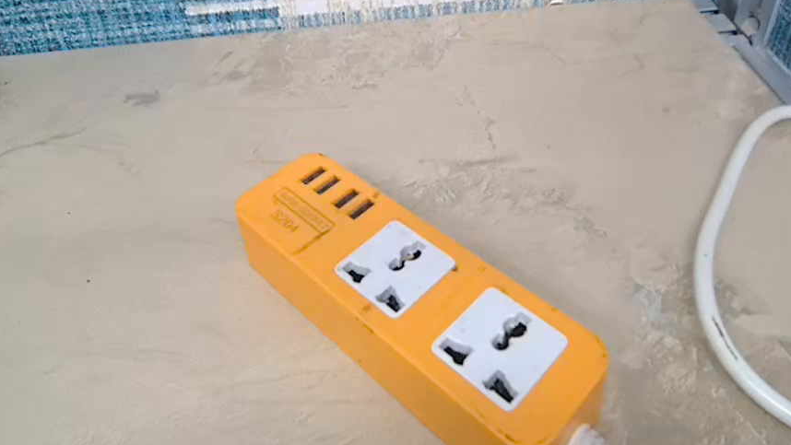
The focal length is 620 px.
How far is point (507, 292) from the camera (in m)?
0.23
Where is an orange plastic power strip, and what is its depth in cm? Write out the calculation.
Location: (459, 339)
Endpoints: (368, 372), (475, 257)
Size in the image = √((475 − 368)² + (372 − 257)²) = 157 px
True size ≈ 5.6 cm
Depth = focal length × true size ÷ size in the image = 620 × 5.6 ÷ 157 = 22.1 cm
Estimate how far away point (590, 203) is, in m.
0.31
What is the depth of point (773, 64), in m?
0.42
